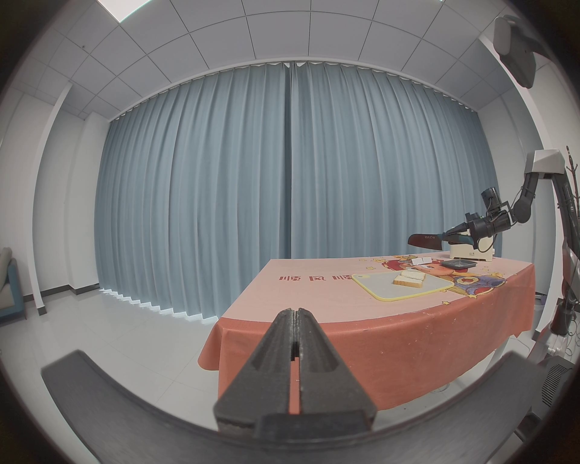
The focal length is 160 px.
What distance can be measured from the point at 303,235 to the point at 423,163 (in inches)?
38.79

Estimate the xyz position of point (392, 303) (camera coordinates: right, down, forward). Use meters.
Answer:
(0.214, 0.152, 0.273)

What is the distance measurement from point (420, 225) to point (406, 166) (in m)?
0.385

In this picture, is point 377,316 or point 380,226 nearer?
point 377,316

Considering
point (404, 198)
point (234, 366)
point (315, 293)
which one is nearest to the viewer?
point (234, 366)

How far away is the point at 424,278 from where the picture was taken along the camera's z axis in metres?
0.372

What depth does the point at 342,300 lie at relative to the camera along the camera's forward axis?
318 mm

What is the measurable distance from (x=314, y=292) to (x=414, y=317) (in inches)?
8.95

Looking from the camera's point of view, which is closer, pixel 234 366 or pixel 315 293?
pixel 234 366

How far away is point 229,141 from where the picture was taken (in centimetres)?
86.1

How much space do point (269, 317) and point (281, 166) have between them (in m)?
0.791

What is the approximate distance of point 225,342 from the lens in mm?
195

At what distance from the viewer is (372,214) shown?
2.743ft

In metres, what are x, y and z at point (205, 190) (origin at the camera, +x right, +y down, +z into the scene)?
(-0.511, -0.248, 0.877)

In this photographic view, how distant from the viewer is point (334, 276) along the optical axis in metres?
0.494

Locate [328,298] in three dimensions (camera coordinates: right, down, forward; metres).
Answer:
(0.088, 0.153, 0.331)

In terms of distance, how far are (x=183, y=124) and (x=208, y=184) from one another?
1.944ft

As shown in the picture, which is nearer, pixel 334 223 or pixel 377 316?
pixel 377 316

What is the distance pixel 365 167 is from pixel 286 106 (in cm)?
62.9

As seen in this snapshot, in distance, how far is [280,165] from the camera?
854 millimetres

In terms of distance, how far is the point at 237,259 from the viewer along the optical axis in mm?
902

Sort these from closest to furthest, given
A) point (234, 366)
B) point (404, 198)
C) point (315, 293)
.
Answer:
point (234, 366) → point (315, 293) → point (404, 198)

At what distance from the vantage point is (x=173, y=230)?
0.919 m
